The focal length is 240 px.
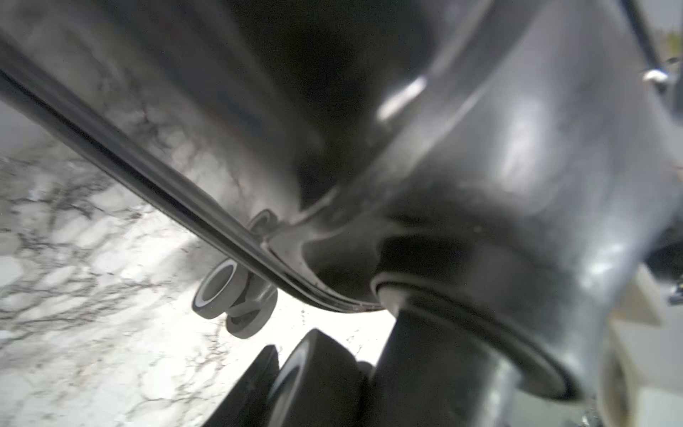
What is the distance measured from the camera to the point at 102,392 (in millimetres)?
206

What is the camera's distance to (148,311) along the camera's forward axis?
22.0cm

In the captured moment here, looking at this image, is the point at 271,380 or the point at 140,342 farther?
the point at 140,342

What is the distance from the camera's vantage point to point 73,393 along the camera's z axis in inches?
7.81

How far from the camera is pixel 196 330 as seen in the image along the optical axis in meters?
0.237

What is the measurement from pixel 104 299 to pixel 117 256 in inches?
1.41

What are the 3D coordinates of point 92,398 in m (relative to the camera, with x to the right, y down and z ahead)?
(-0.215, 0.146, 0.204)

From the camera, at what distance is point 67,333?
0.645ft

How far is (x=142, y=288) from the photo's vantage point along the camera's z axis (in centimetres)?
21.8

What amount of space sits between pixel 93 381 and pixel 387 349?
286mm

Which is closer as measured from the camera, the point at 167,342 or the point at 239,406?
the point at 239,406

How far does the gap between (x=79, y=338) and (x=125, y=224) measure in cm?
9.4

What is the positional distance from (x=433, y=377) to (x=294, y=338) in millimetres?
261

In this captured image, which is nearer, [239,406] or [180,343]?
[239,406]

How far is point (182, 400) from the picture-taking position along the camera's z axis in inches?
9.15

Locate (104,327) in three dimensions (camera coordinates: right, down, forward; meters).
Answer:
(-0.208, 0.090, 0.207)

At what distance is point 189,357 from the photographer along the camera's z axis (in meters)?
0.235
